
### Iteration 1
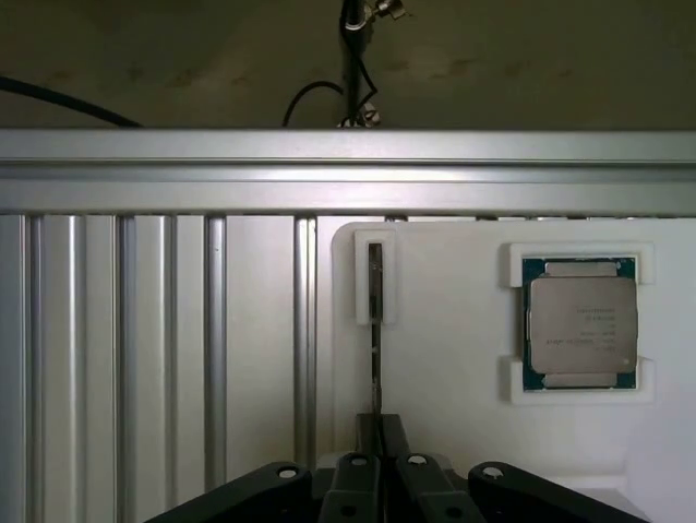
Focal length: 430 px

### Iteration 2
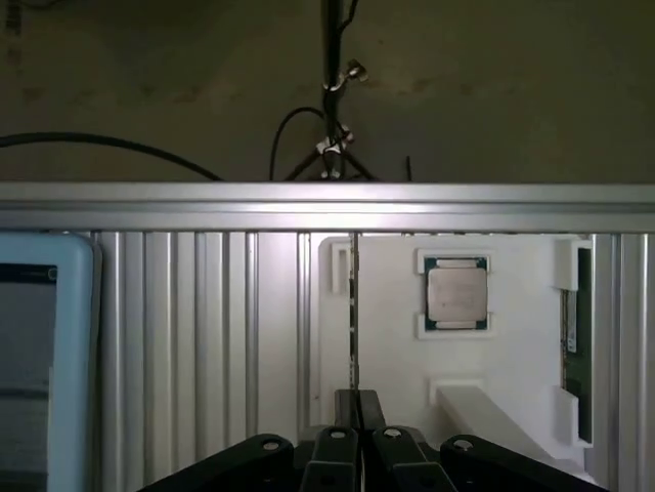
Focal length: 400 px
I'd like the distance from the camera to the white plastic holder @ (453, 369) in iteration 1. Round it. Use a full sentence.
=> The estimated depth of the white plastic holder @ (453, 369) in iteration 1 from the camera is 18 centimetres.

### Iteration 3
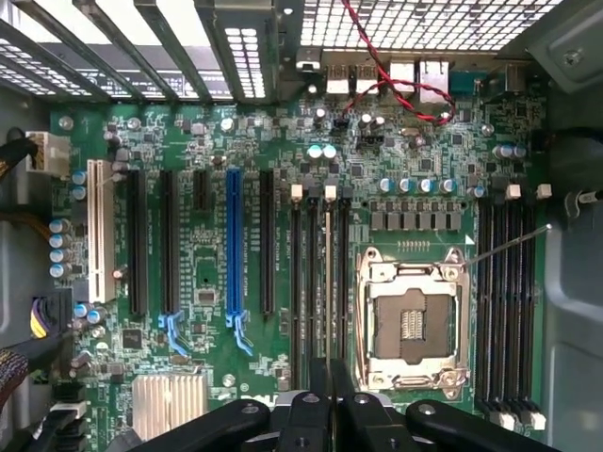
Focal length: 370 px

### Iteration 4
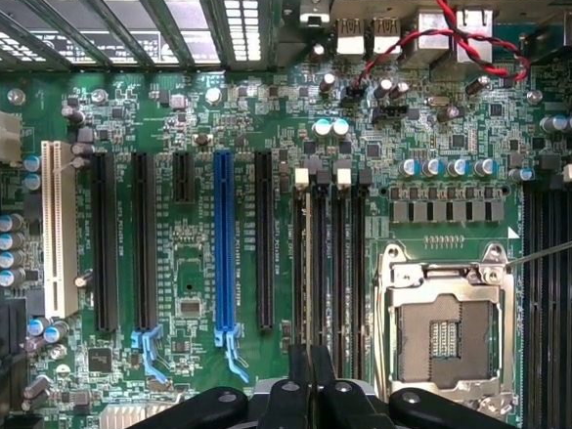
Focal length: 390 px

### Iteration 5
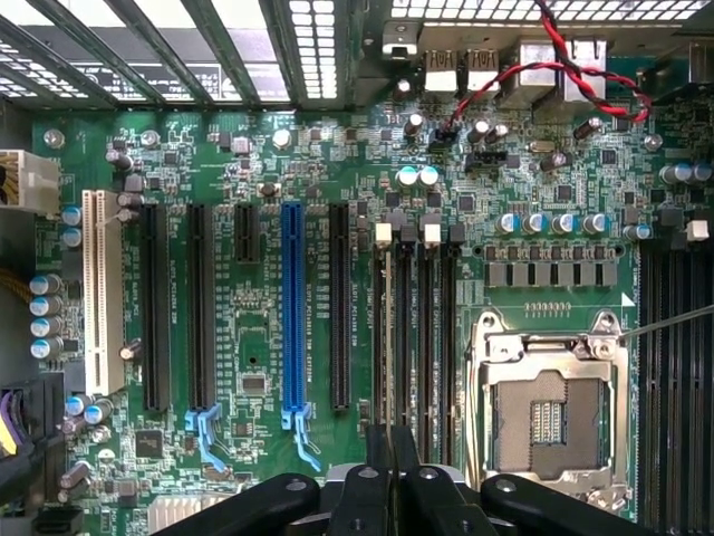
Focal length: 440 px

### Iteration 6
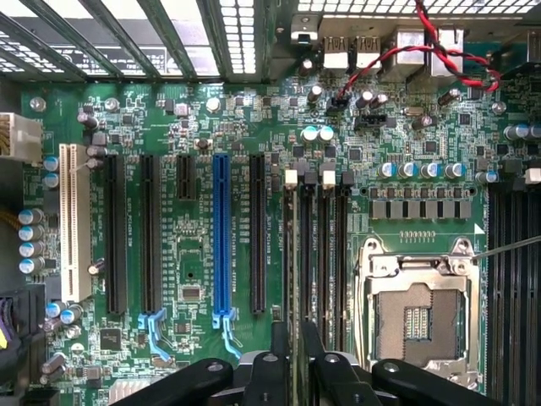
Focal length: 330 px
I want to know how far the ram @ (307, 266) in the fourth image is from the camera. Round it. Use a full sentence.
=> The ram @ (307, 266) in the fourth image is at a depth of 20 centimetres.
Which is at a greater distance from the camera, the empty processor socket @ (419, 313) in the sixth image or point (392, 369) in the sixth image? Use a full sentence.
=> Looking at the empty processor socket @ (419, 313) in the sixth image and point (392, 369) in the sixth image, the one further back is the empty processor socket @ (419, 313) in the sixth image.
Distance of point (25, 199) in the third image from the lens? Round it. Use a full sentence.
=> From where the picture was taken, point (25, 199) in the third image is about 22 centimetres away.
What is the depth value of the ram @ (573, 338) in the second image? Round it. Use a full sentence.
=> The depth of the ram @ (573, 338) in the second image is 29 centimetres.
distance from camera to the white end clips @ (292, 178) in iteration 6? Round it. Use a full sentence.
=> Looking through the camera, the white end clips @ (292, 178) in iteration 6 is about 18 centimetres away.
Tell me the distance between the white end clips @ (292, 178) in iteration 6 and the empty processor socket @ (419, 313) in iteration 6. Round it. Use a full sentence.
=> A string stretched from the white end clips @ (292, 178) in iteration 6 to the empty processor socket @ (419, 313) in iteration 6 would measure 11 centimetres.
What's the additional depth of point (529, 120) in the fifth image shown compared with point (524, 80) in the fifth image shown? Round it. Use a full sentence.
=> The range offset of point (529, 120) in the fifth image shown beyond point (524, 80) in the fifth image shown is 3 centimetres.
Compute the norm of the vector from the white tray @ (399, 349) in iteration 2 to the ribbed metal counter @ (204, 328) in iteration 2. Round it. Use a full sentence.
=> Going straight from the white tray @ (399, 349) in iteration 2 to the ribbed metal counter @ (204, 328) in iteration 2 covers 15 centimetres.
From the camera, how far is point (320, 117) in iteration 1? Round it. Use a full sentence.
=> From where the picture was taken, point (320, 117) in iteration 1 is about 106 centimetres away.
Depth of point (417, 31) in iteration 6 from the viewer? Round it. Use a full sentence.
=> The distance between the lens and point (417, 31) in iteration 6 is 17 centimetres.
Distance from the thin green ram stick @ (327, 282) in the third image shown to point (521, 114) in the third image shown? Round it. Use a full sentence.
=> Measured point to point, point (521, 114) in the third image shown and the thin green ram stick @ (327, 282) in the third image shown are 17 centimetres apart.
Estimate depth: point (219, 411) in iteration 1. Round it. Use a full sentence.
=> The range from the camera to point (219, 411) in iteration 1 is 19 centimetres.
